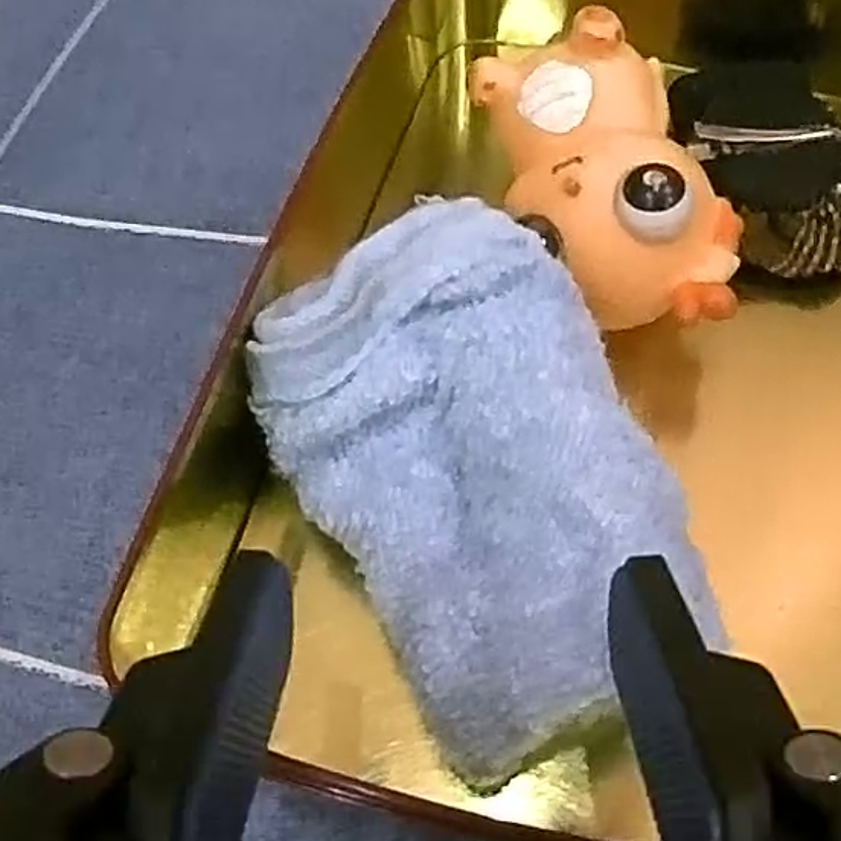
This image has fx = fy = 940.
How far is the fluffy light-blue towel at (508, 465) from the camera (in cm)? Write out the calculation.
Real size ~ 5.7 cm
Edges: (354, 555), (620, 401)
Apparent size = sqrt((620 - 354)**2 + (555 - 401)**2) = 307 px
Distance = focal length * real size / apparent size = 940 * 5.7 / 307 = 17.5 cm
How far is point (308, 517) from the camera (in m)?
0.20
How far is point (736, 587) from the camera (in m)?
0.19
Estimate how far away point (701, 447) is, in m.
0.21
